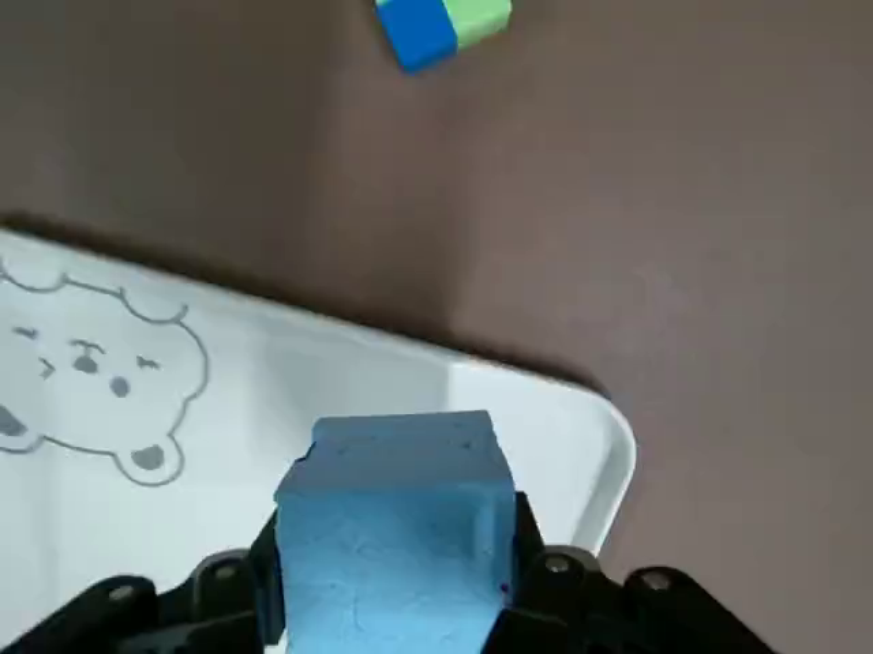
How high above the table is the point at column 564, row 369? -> about 0.0 inches
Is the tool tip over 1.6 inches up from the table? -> yes
